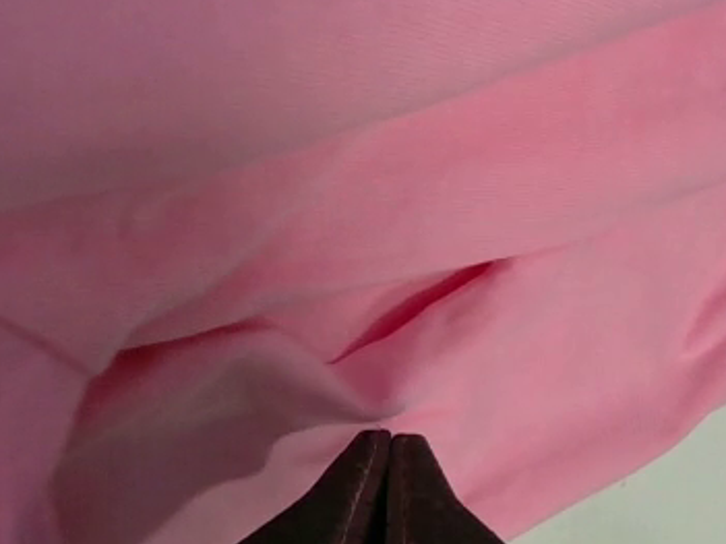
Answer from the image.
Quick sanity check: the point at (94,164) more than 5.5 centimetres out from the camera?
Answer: Yes
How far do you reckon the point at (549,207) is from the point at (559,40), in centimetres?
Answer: 3.5 centimetres
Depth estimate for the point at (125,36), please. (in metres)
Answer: 0.100 metres
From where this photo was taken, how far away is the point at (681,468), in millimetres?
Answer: 280 millimetres
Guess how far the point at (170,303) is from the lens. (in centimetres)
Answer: 11.9 centimetres
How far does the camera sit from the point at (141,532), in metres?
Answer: 0.136 metres
